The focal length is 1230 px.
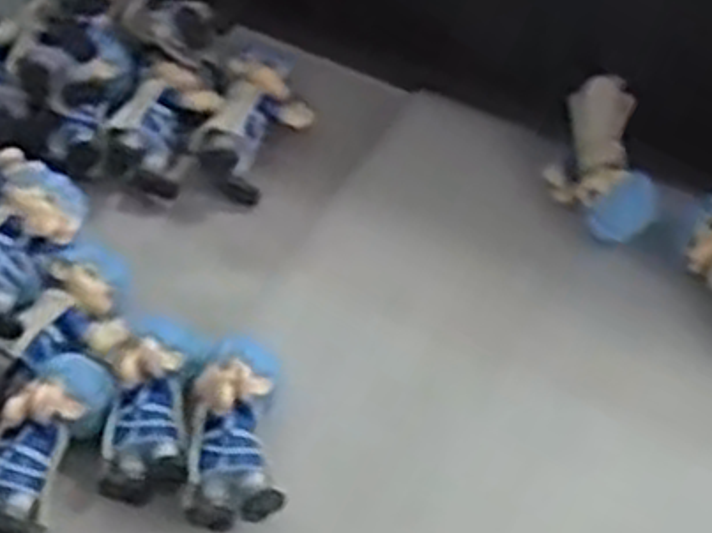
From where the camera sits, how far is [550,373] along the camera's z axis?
1.337 feet

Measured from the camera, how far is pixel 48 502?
38.6cm

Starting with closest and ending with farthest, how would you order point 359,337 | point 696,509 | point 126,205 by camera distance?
point 696,509, point 359,337, point 126,205

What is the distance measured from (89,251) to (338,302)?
0.086 meters

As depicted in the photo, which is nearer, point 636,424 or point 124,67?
point 636,424

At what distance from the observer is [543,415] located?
1.306ft

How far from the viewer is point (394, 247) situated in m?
0.443

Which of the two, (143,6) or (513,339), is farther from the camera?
(143,6)

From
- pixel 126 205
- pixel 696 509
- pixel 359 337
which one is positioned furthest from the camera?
pixel 126 205

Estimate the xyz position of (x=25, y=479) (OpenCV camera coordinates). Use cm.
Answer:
(-10.0, 6.5, 38.3)

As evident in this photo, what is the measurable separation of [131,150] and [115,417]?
0.376 feet

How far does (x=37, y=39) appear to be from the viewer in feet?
1.453

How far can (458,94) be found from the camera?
499mm

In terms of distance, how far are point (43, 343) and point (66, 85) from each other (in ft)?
0.316

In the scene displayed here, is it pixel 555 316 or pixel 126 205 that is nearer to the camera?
pixel 555 316

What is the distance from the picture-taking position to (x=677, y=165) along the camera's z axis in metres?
0.509

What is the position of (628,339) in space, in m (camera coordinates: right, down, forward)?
(0.094, 0.025, 0.416)

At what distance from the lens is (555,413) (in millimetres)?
397

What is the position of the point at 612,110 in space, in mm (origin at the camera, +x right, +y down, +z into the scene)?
(93, -57, 441)

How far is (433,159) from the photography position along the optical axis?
47.3cm

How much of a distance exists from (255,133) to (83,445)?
13.5 cm

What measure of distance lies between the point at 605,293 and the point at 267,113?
14.3 cm

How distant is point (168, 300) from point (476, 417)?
0.114 metres
